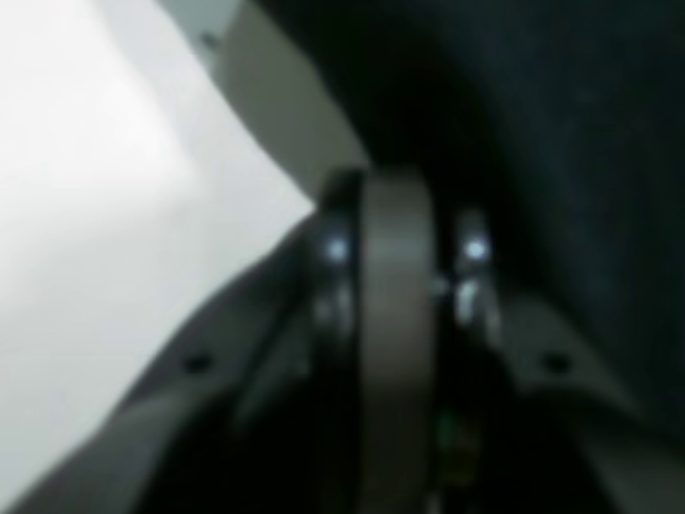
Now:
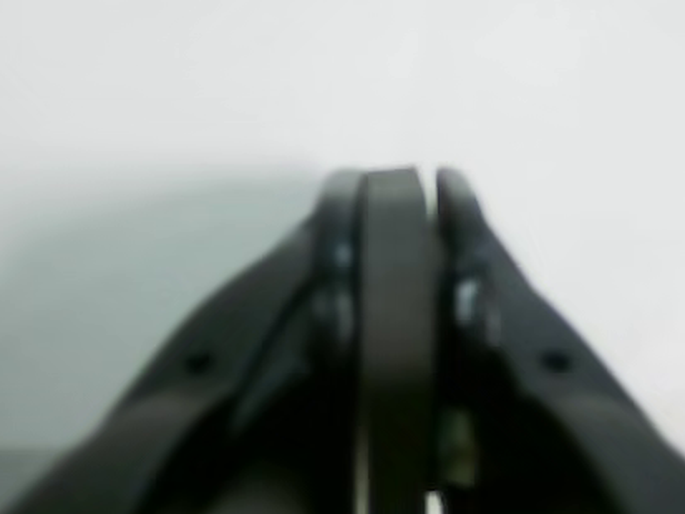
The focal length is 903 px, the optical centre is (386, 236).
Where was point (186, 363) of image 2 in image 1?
on the gripper
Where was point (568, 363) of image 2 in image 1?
on the gripper
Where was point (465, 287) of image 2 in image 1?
on the gripper
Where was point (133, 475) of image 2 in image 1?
on the gripper
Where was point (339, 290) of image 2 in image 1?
on the gripper
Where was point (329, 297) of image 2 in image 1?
on the gripper
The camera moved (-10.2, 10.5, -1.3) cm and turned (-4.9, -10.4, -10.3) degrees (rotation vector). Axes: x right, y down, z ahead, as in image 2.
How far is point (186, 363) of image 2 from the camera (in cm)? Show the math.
In image 1: it moves with the camera, so can't triangulate
Depth ~ 8.7 cm
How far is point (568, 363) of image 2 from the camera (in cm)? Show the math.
In image 1: it moves with the camera, so can't triangulate
Depth ~ 8.7 cm
